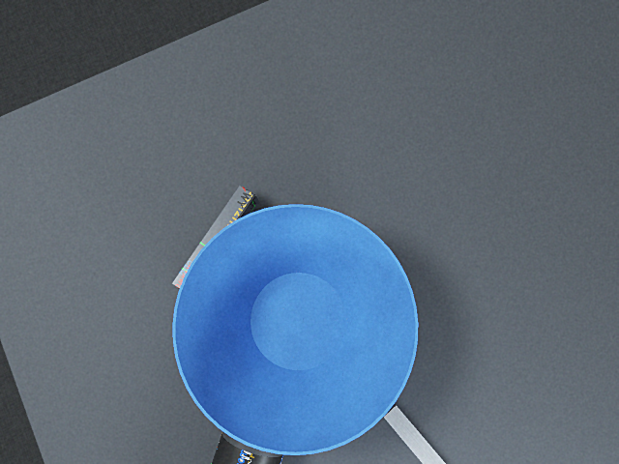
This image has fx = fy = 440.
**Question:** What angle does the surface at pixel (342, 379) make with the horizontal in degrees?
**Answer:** 58

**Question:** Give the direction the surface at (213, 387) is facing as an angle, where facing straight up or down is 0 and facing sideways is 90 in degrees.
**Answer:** 69

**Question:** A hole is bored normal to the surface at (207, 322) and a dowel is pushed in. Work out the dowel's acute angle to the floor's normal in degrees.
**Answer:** 64

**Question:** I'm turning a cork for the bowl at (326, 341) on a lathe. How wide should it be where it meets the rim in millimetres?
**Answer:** 210

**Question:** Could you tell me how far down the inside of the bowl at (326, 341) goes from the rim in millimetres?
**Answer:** 107

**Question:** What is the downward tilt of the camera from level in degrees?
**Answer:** 80

